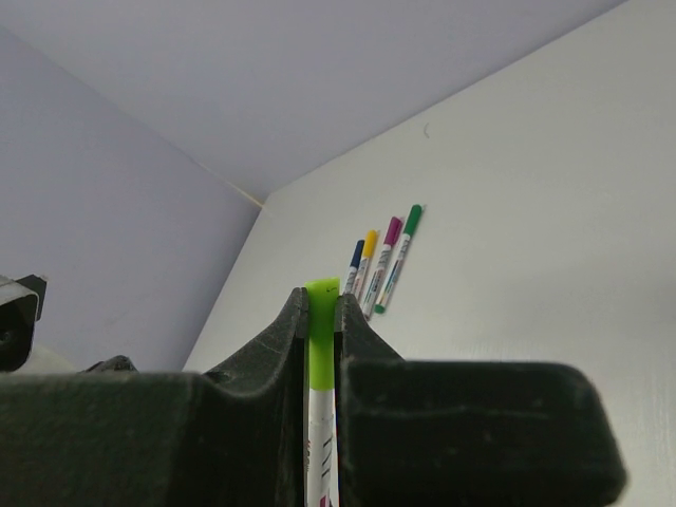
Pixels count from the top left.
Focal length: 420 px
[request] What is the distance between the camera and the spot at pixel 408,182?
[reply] 559 mm
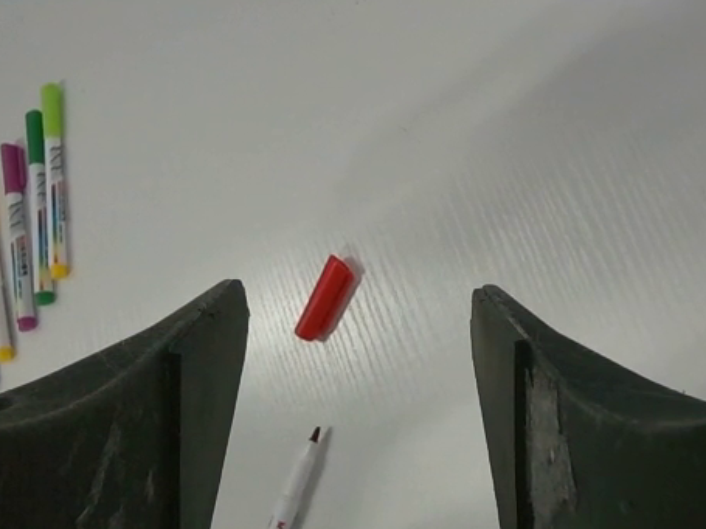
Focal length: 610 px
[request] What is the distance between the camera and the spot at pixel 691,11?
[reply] 230 mm
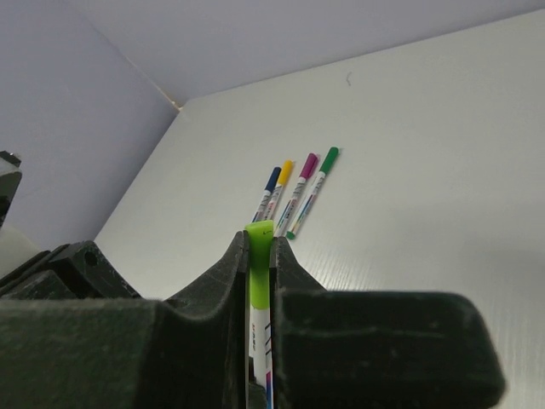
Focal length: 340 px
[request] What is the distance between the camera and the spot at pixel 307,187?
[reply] 451 mm
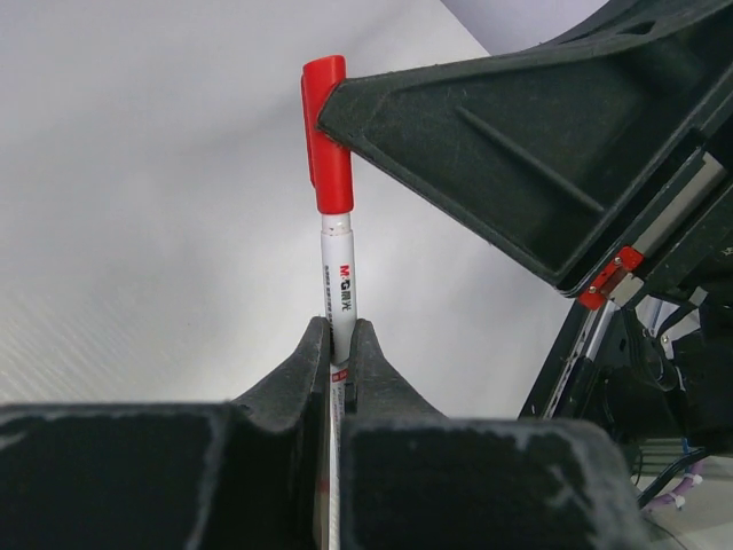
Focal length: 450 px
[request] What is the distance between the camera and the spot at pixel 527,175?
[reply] 122 mm
